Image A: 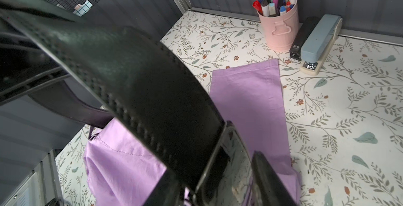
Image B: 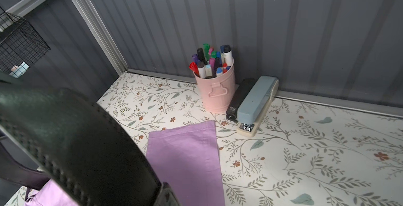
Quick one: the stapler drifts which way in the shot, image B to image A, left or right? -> Right.
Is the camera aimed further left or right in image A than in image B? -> Left.
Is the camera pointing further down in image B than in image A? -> No.
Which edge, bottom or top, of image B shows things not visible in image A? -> Top.
